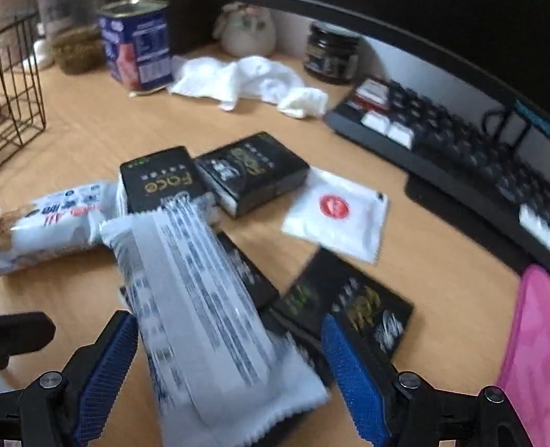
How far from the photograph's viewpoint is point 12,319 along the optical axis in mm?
77

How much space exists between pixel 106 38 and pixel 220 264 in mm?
294

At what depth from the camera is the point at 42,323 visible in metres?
0.089

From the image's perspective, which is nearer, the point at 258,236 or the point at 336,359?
the point at 336,359

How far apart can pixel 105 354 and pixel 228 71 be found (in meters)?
0.263

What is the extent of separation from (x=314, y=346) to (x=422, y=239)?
123 mm

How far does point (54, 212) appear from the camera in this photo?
0.473ft

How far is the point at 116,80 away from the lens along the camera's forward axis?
0.301 meters

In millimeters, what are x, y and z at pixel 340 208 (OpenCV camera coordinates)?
(43, -10, 207)

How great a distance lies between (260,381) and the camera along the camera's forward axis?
94 mm

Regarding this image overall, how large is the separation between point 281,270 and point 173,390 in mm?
97

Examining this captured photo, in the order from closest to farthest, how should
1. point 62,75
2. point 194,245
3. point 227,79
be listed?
point 194,245, point 227,79, point 62,75

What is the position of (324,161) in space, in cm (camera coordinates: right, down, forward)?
(3.9, -4.8, 24.3)

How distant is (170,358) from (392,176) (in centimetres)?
21.7

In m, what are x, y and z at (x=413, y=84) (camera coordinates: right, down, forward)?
(0.169, -0.163, 0.329)

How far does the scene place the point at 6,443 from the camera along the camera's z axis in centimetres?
7.8

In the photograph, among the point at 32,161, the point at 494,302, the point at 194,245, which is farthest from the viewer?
the point at 32,161

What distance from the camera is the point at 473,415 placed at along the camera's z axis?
62 mm

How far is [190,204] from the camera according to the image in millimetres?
136

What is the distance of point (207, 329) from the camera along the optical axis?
0.102 metres

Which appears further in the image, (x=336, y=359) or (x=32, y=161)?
(x=32, y=161)

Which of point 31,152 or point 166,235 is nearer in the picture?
point 166,235

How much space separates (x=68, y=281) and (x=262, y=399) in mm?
127
